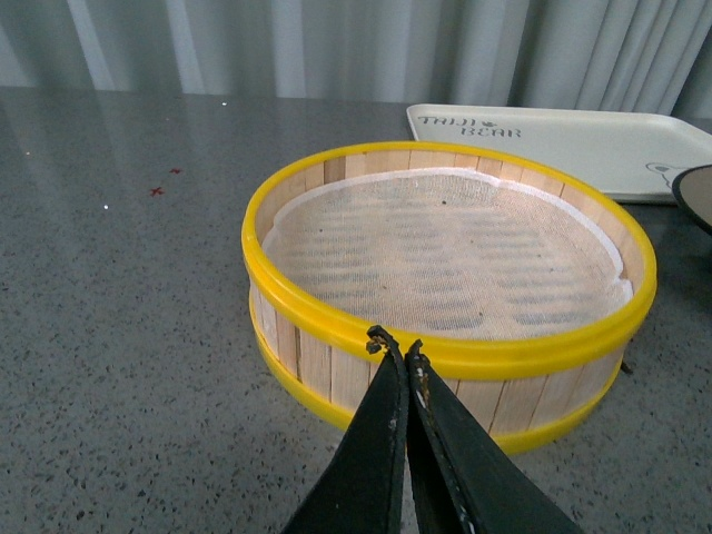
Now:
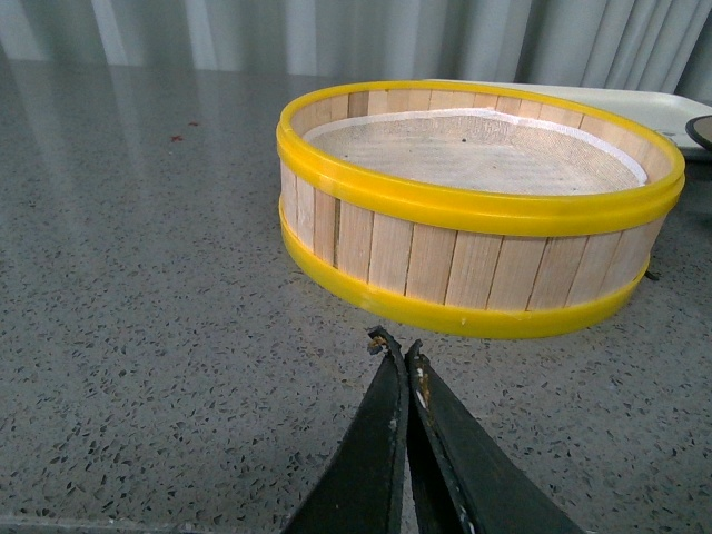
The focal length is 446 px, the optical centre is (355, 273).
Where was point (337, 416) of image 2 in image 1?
out of view
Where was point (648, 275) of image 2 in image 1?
[623, 368]
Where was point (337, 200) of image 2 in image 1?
[296, 327]
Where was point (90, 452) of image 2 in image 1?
out of view
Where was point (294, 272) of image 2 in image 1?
[262, 373]
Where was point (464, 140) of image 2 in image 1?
[444, 202]
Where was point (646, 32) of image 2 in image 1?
[642, 53]
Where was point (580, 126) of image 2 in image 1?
[560, 195]
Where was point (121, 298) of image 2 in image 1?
[86, 413]
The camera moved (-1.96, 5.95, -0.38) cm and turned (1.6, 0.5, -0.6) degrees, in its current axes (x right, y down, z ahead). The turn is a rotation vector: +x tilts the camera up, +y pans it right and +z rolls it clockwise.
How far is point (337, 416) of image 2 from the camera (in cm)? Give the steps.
In image 1: out of view, so can't triangulate
Estimated depth ≈ 16.0 cm
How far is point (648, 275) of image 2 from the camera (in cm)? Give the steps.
In image 1: (623, 368)
Lens distortion: small
Without the rotation = (623, 368) rotated by (-1.6, -0.5, 0.6) degrees = (618, 383)
Parallax in y = 383 - 275 = 108 px
Pixels from centre = 383 - 273 = 110 px
Depth = (focal length * move down - pixels from centre * move ahead) / parallax = (446 * 5.95 - 110 * (-0.38)) / 108 = (2653.7 - (-41.8)) / 108 = 2695.5 / 108 = 25.0 cm
